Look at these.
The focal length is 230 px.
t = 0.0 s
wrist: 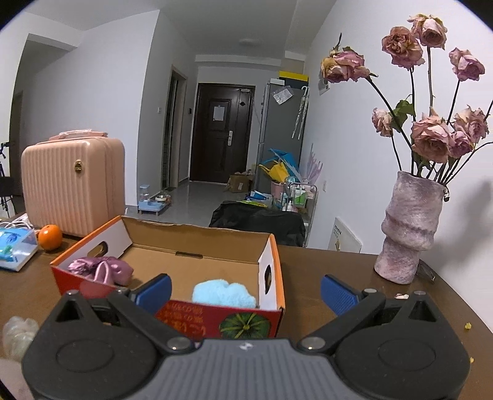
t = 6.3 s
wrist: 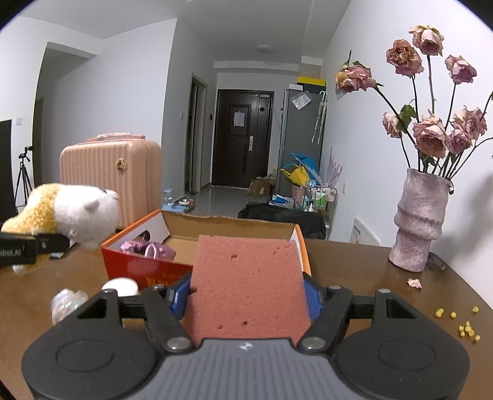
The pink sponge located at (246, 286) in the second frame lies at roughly 119 millimetres from the camera.
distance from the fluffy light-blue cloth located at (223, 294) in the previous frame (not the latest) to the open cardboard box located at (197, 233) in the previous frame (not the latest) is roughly 171 millimetres
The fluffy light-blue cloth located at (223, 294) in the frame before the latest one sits 304 millimetres from the camera.
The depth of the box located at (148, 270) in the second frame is 310 millimetres.
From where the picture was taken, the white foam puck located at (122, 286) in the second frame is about 288 millimetres away.
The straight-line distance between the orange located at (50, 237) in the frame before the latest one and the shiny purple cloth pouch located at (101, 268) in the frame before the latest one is 243 millimetres.
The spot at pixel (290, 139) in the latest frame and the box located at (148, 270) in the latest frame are 2805 millimetres apart.
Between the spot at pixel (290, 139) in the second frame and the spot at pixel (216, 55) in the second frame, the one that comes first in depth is the spot at pixel (290, 139) in the second frame.
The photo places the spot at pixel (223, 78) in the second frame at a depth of 4066 millimetres.
